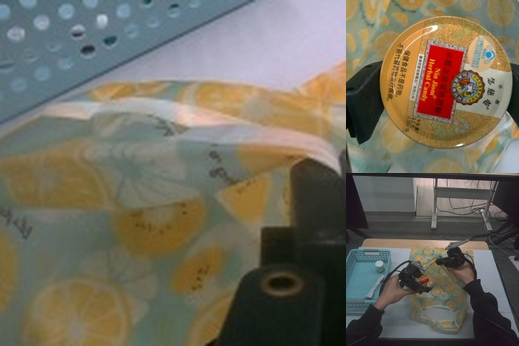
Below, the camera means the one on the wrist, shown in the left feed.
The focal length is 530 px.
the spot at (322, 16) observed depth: 0.34 metres.
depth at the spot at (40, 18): 0.31 metres.
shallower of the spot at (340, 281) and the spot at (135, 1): The spot at (340, 281).
